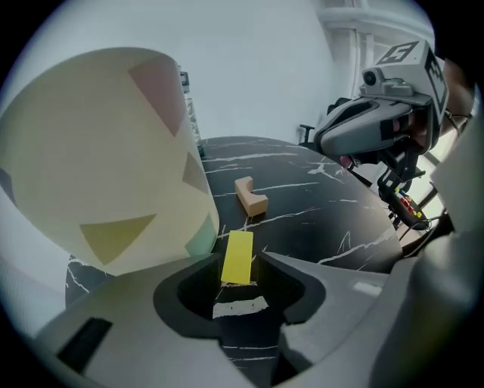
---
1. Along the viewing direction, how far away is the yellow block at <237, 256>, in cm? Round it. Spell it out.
ten centimetres
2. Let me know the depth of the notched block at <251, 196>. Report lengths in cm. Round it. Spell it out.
sixteen centimetres
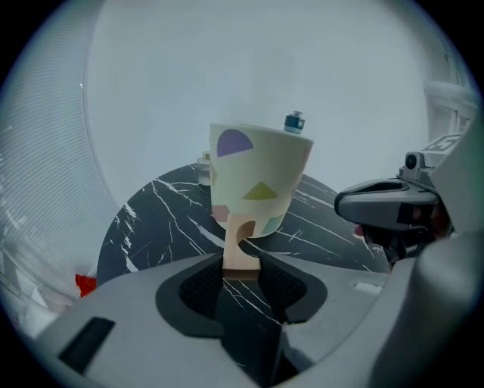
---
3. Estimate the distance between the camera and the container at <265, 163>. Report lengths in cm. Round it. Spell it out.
thirteen centimetres
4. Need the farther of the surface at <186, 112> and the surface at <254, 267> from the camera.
the surface at <186, 112>
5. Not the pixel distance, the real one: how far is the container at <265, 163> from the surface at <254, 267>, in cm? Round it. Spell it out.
eleven centimetres
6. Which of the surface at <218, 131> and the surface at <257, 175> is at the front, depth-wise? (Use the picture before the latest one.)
the surface at <257, 175>
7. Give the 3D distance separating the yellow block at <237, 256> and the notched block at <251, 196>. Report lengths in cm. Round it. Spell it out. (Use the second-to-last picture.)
nine centimetres
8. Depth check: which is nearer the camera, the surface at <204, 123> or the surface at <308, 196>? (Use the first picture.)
the surface at <308, 196>
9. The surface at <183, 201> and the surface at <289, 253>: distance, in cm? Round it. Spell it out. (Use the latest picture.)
twenty-seven centimetres
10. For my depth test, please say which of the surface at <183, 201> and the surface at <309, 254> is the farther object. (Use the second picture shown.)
the surface at <183, 201>
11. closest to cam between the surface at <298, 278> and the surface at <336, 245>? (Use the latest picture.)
the surface at <298, 278>
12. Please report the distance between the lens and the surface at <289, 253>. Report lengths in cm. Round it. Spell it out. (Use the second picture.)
twenty centimetres
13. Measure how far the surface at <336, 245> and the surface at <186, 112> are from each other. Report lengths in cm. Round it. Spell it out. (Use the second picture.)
eighty-five centimetres
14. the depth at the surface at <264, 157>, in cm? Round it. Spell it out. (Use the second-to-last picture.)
thirty-one centimetres
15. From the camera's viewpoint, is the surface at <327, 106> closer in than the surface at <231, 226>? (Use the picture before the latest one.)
no
